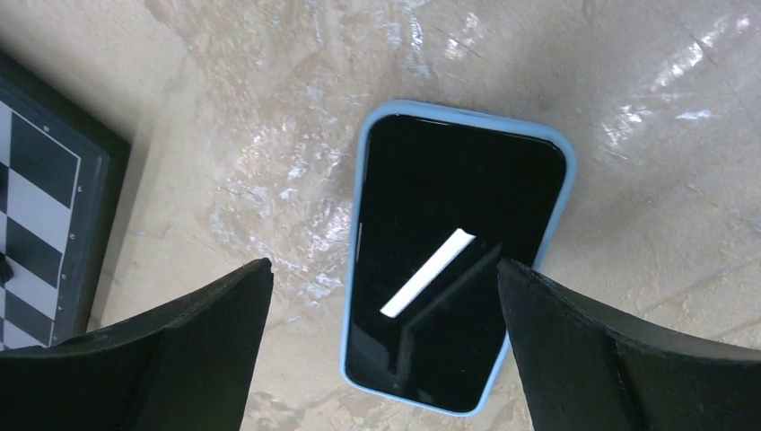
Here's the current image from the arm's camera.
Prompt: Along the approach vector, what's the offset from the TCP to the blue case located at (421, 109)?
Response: Along where the gripper points, the separation between its tips and the blue case is 3.5 cm.

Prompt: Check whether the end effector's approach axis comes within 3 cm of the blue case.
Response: no

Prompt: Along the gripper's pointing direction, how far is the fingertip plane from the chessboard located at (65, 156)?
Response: Along the tool axis, the chessboard sits beyond the tool tip by 6.0 cm.

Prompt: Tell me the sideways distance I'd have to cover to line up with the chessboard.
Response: Centering the tool tip on the chessboard calls for a sideways translation of 14.5 cm to the left.

